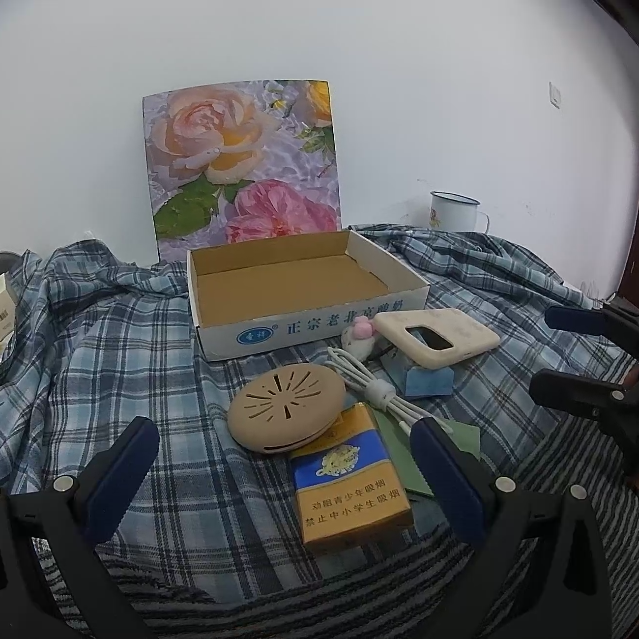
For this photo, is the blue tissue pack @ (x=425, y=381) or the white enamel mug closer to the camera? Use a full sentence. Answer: The nearer to the camera, of the blue tissue pack @ (x=425, y=381) and the white enamel mug, is the blue tissue pack.
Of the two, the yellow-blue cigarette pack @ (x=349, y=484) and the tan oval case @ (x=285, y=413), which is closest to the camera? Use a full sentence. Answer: Between the yellow-blue cigarette pack @ (x=349, y=484) and the tan oval case @ (x=285, y=413), the lens is nearest to the yellow-blue cigarette pack.
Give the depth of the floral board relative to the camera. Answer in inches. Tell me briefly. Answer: The floral board is at a depth of 16 inches.
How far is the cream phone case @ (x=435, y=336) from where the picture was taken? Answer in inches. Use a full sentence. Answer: Looking through the camera, the cream phone case @ (x=435, y=336) is about 9 inches away.
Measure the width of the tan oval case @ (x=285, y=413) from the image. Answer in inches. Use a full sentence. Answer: To fit around the tan oval case @ (x=285, y=413), the fingers should spread 3 inches.
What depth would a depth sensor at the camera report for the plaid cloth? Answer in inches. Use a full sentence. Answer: From the lens, the plaid cloth is about 10 inches away.
